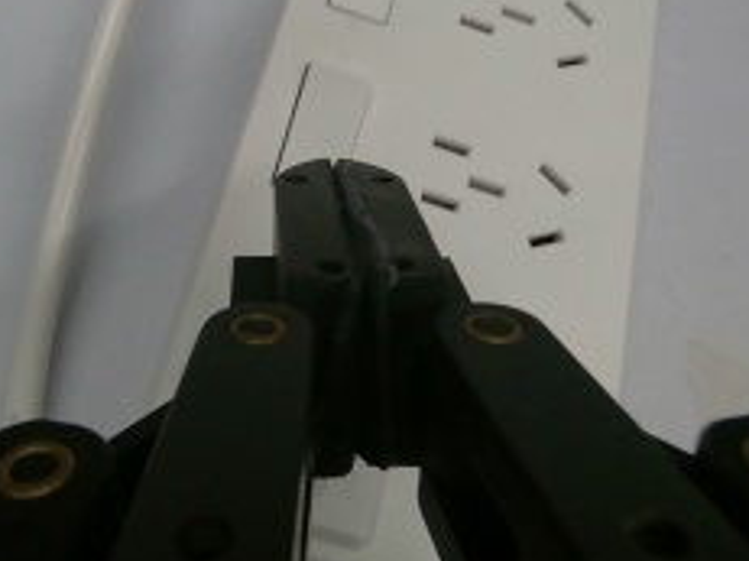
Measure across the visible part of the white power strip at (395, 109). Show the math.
Real size ~ 8.5 cm
Edges: (257, 96), (644, 134)
Size in the image = sqrt((644 - 257)**2 + (134 - 96)**2) = 389 px
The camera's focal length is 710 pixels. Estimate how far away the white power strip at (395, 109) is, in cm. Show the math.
Depth = focal length * real size / size in the image = 710 * 8.5 / 389 = 15.5 cm
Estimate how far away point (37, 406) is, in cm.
13.3
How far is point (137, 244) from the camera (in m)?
0.154
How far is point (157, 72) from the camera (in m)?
0.168
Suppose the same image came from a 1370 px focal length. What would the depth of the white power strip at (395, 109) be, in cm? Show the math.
Depth = focal length * real size / size in the image = 1370 * 8.5 / 389 = 29.9 cm
